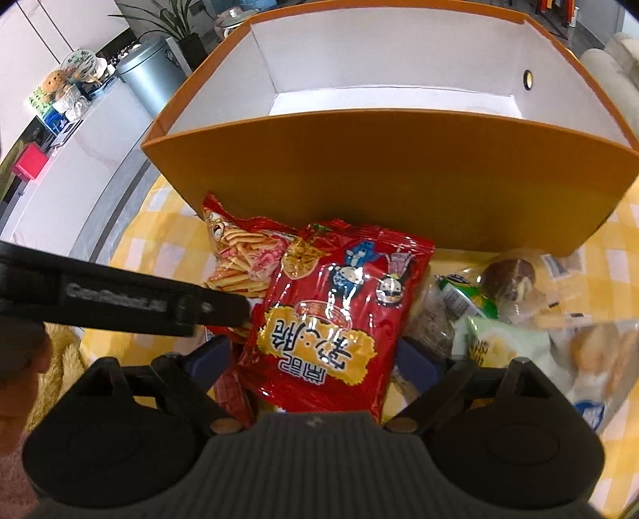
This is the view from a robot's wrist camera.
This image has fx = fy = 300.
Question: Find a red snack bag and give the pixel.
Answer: (340, 315)

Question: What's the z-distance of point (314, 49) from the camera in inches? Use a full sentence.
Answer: The depth of point (314, 49) is 10.3 inches.

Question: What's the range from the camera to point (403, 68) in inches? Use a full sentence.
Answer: The depth at point (403, 68) is 10.4 inches.

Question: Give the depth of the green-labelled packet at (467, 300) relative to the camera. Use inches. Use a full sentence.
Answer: From the lens, the green-labelled packet at (467, 300) is about 6.4 inches away.

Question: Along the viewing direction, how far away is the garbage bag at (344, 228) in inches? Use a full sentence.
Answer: I don't see the garbage bag anywhere in the frame.

